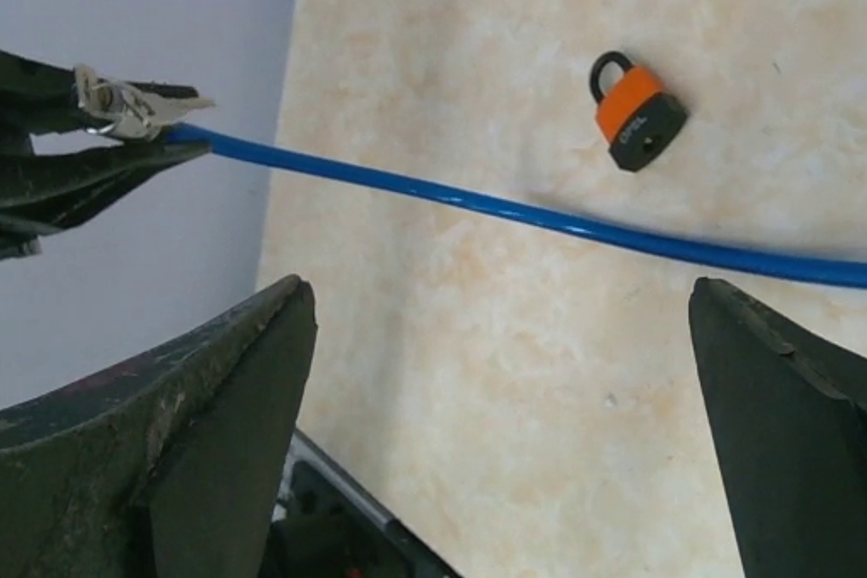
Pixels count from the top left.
how wide is the lock, more than 8 centimeters?
a. No
b. Yes
a. No
What is the distance between the camera and the lock?
a. 39.2 centimeters
b. 70.1 centimeters
c. 21.9 centimeters
a. 39.2 centimeters
